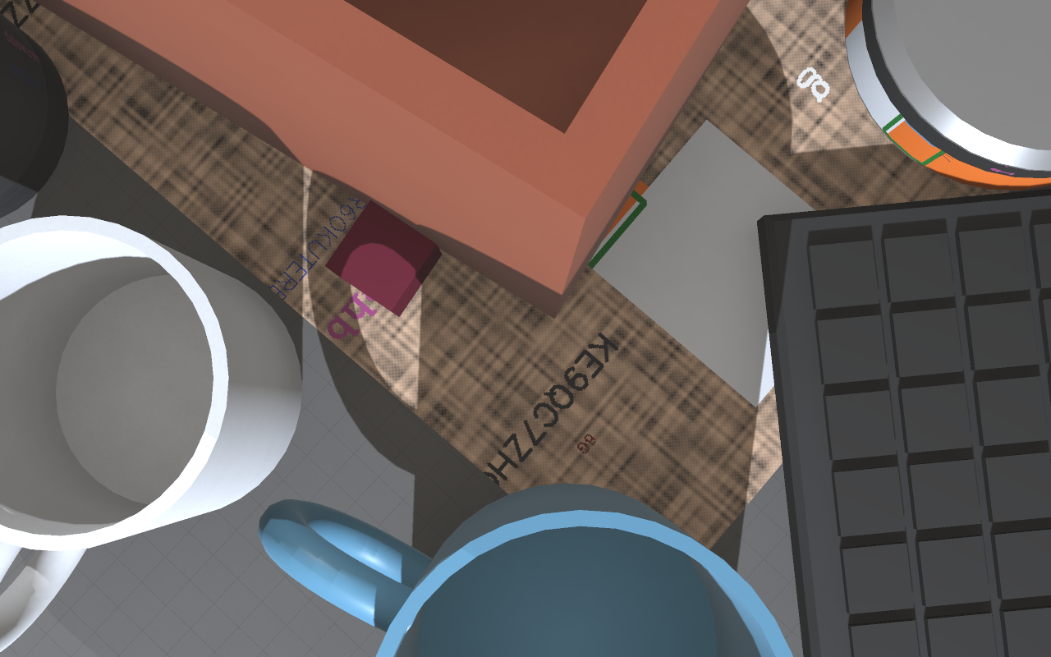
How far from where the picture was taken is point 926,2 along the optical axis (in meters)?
0.304

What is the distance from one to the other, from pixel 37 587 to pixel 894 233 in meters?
0.228

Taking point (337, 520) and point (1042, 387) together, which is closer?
point (337, 520)

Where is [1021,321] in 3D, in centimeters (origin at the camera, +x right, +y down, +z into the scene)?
(12.5, -0.2, 31.7)

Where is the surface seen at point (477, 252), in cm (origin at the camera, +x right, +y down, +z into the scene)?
(-1.1, -1.7, 28.6)

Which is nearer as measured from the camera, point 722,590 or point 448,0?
point 722,590

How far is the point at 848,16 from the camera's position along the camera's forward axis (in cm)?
33.1

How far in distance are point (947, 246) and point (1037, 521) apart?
0.238ft

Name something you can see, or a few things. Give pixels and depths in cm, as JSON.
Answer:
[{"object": "mug", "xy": [530, 581], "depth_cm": 32.5}]

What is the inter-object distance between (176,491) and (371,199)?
97 millimetres

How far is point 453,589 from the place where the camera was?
0.325 meters

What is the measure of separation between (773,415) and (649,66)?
0.600 ft

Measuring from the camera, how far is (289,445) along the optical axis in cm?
33.2

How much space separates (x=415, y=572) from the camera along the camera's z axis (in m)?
0.302

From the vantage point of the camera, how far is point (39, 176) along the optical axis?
0.330m

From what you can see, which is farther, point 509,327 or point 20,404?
point 509,327

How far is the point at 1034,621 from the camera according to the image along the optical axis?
31.2cm

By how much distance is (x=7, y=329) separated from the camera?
291 mm
